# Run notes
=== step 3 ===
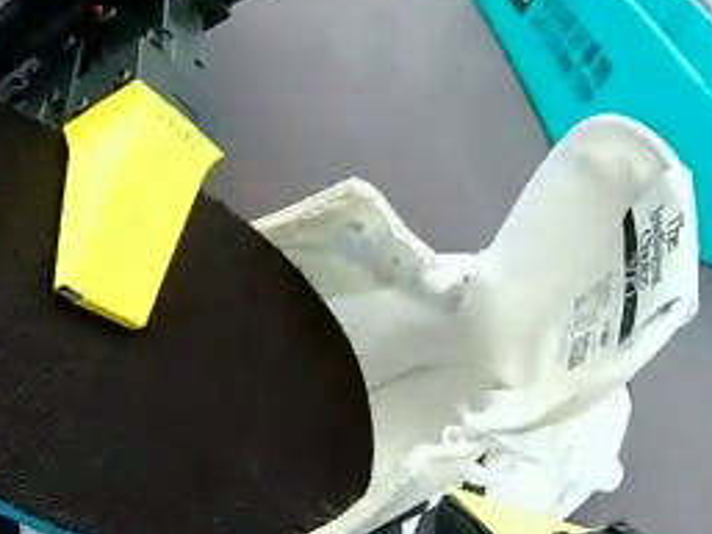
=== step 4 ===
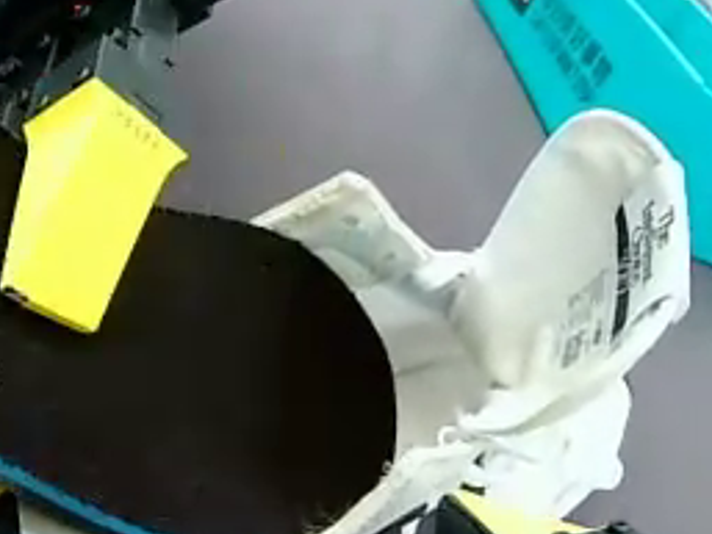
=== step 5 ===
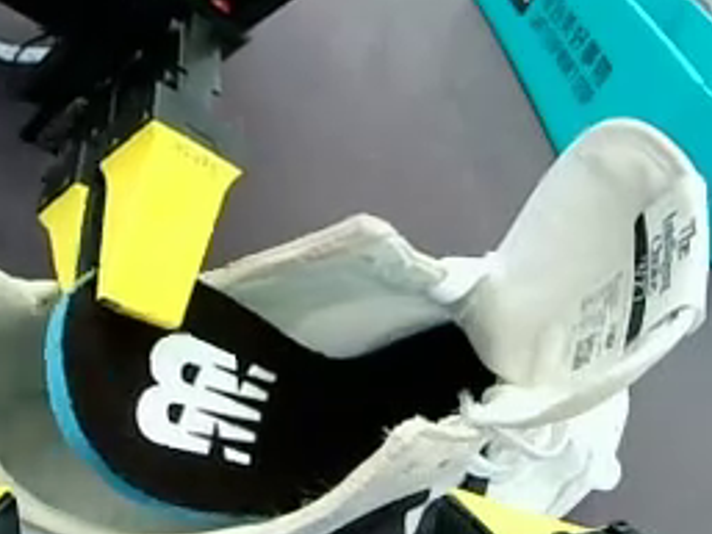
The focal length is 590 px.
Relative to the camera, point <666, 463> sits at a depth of 31.2 centimetres.
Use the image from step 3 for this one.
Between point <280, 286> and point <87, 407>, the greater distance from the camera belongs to point <280, 286>.
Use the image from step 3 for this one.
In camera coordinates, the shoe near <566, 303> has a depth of 15.3 centimetres.
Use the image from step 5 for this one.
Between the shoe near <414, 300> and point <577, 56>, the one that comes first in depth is the shoe near <414, 300>.
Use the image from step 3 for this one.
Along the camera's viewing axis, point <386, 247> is 15.6 centimetres out.
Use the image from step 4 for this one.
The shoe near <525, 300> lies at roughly 16.2 centimetres from the camera.
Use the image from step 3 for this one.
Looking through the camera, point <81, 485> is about 7.1 centimetres away.
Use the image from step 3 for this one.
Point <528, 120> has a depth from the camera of 48.0 centimetres.
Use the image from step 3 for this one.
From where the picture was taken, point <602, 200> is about 14.3 centimetres away.
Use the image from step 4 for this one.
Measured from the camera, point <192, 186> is 29.0 centimetres away.
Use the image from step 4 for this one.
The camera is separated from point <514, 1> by 54.0 centimetres.
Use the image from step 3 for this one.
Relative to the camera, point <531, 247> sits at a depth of 16.2 centimetres.
